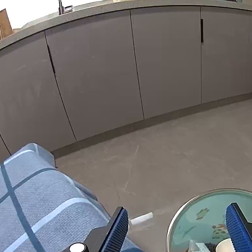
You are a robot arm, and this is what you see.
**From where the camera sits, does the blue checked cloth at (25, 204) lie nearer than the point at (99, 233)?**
no

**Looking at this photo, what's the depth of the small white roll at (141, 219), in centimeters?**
72.4 centimeters

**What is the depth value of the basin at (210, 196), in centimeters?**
31.2 centimeters

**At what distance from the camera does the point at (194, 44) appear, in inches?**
41.6 inches

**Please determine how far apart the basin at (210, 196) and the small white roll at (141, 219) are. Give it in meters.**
0.487 meters

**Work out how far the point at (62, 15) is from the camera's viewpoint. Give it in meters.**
0.817 meters

